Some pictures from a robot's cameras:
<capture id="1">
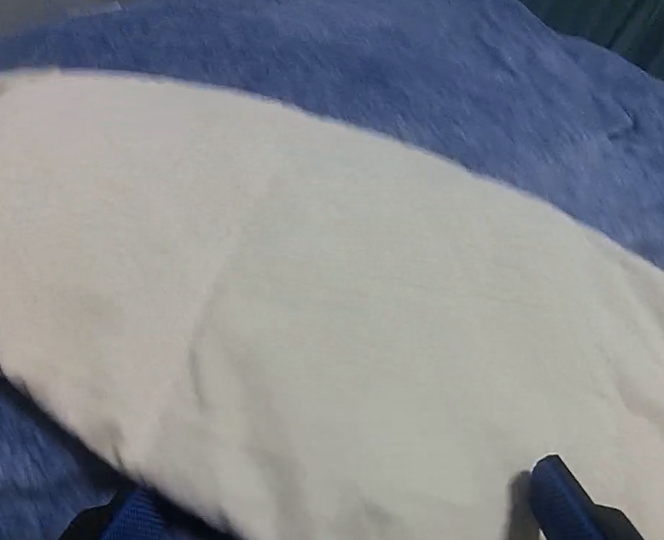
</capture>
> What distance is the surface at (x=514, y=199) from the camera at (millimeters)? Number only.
191
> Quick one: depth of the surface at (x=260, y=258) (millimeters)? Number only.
131
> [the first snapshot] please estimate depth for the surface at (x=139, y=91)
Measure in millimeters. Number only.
172
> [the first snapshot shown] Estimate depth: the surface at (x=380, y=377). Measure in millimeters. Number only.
115
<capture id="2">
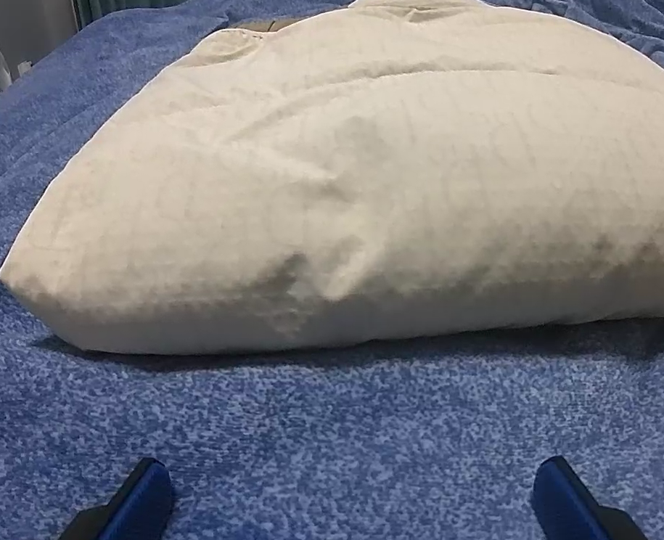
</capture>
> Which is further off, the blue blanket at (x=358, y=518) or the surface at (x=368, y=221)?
surface at (x=368, y=221)
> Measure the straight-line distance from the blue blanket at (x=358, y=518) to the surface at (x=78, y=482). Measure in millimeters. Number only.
85
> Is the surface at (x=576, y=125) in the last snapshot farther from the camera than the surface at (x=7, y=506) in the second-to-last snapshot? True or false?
True
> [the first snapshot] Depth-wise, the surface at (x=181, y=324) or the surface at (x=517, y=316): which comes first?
surface at (x=181, y=324)
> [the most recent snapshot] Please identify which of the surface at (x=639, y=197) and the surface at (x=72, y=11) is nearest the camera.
surface at (x=639, y=197)
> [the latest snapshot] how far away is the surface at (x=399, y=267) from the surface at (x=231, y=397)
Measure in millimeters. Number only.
64
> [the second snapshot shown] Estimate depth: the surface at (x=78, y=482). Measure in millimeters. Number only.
108
